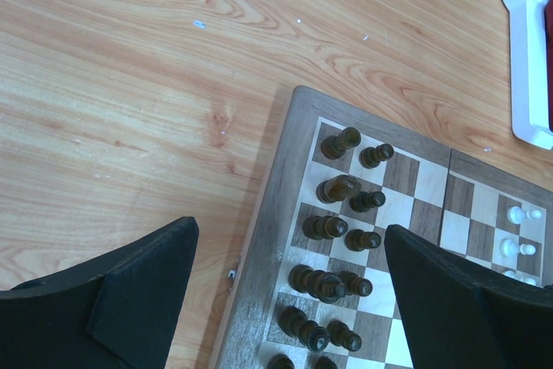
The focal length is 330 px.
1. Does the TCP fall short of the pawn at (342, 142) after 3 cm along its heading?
Yes.
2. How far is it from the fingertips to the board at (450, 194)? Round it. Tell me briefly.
Close to 18 cm.
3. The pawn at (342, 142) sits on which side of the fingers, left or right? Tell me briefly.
The pawn at (342, 142)? right.
